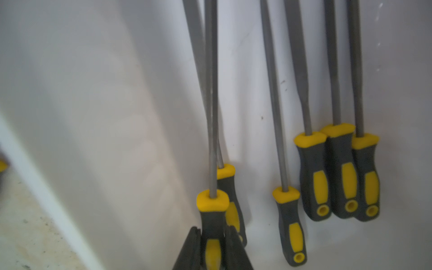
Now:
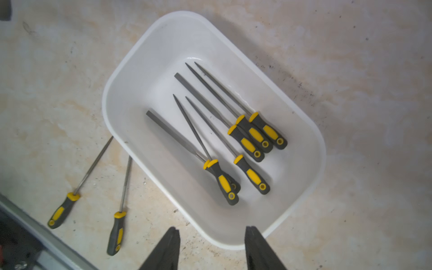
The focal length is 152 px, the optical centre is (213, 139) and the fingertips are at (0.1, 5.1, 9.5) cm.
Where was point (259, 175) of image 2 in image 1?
[304, 239]
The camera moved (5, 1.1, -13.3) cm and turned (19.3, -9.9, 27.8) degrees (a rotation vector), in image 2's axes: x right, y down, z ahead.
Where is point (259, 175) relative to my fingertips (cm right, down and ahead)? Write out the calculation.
Same point in image 1: (304, 239)
Lens distortion: small
Corrected for the turn = (304, 239) rotated by (-19.3, 9.9, -27.8) degrees = (458, 264)
Shift in x = 458 - 259 = 199 px
Pixels from centre = 458 - 213 = 245 px
Depth = (focal length · move right - pixels from centre · move ahead) / shift = (152 · 5 - 245 · (-13.3)) / 199 = (760 - (-3258.5)) / 199 = 4018.5 / 199 = 20.2 cm
Right of the camera ≈ 6.2 cm
Down from the camera ≈ 4.5 cm
Offset = (right, down, depth) - fingertips = (6.2, 4.5, 20.2) - (0.1, 5.1, 9.5) = (6.1, -0.6, 10.7) cm
Would closing now pinch that exact spot? no
